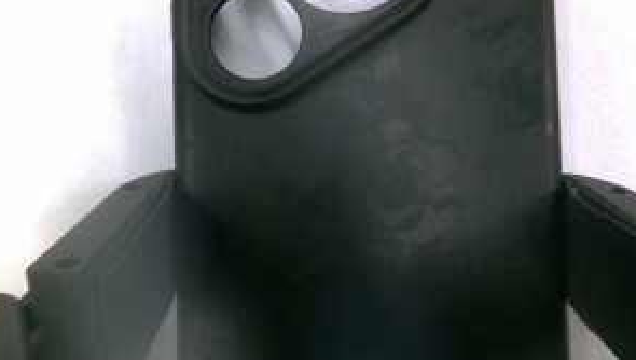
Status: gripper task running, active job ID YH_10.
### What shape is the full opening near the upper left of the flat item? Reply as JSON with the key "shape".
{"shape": "circle"}

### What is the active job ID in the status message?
The active job ID is YH_10.

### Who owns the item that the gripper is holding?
Can't tell from the photo.

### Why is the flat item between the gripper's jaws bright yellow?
It isn't yellow; the flat item between the jaws is black.

### Please verify whether the lens is less than 0.06 m from the point at 33,63.
No

### Report the depth value at the case near 374,180. Report lengths in m. Number only.
0.08

